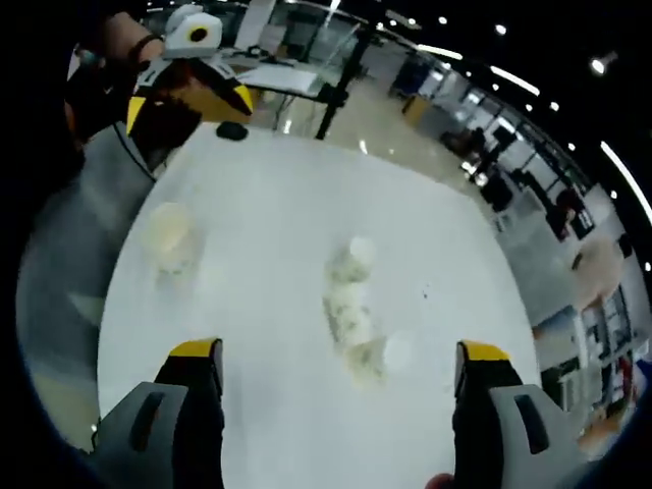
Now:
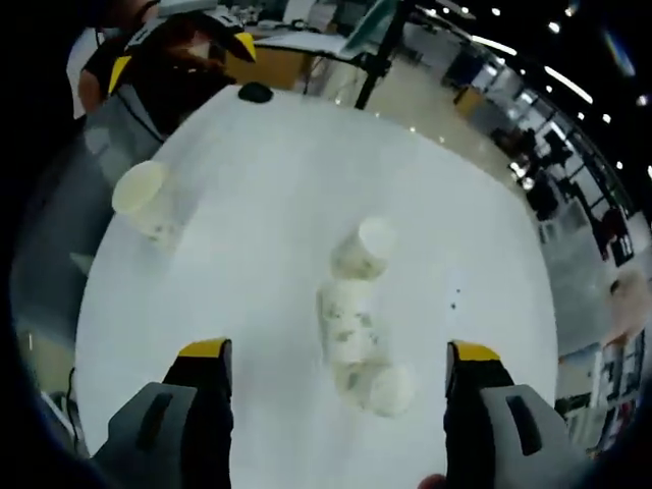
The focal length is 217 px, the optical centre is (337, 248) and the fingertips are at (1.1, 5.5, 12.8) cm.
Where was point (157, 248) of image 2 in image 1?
[178, 280]
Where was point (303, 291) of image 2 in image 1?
[308, 302]
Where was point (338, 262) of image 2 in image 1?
[334, 274]
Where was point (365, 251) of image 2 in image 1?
[357, 262]
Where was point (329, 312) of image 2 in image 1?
[337, 309]
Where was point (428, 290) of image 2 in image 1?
[403, 286]
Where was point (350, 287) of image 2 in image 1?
[347, 289]
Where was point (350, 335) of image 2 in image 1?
[358, 323]
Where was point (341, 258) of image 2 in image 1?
[337, 271]
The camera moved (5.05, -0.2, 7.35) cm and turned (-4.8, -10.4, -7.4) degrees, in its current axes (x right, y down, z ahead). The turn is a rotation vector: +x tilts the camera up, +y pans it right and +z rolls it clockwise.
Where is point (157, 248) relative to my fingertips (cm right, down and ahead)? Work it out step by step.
In image 1: (178, 280)
Lens distortion: too large to triangulate
Depth by eye ≈ 21.3 cm
Right of the camera ≈ -23.8 cm
Down from the camera ≈ 0.0 cm
From the fingertips = (right, down, depth) − fingertips = (-23.8, 0.0, 21.3) − (1.1, 5.5, 12.8) = (-24.9, -5.5, 8.5) cm
Between the fingers? no
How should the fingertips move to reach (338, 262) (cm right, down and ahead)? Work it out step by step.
In image 1: (334, 274)
Lens distortion: small
With the camera's turn undone = (334, 274) rotated by (4.8, 10.4, 7.4) degrees = (371, 258)
Disparity in x = 371 − 338 = 33 px
Pixels from centre = 371 − 337 = 34 px
Depth = (focal length × move right − pixels from centre × move ahead) ÷ disparity = (217 × 5.05 − 34 × 7.35) ÷ 33 = (1095.85 − 249.9) ÷ 33 = 845.95 ÷ 33 = 25.6 cm
Right of the camera = (x − centre x) × depth ÷ focal length = (338 − 337) × 25.6 ÷ 217 = 0.1 cm
Down from the camera = (y − centre y) × depth ÷ focal length = (262 − 248) × 25.6 ÷ 217 = 1.7 cm
From the fingertips = (right, down, depth) − fingertips = (0.1, 1.7, 25.6) − (1.1, 5.5, 12.8) = (-1.0, -3.8, 12.8) cm
Between the fingers? no
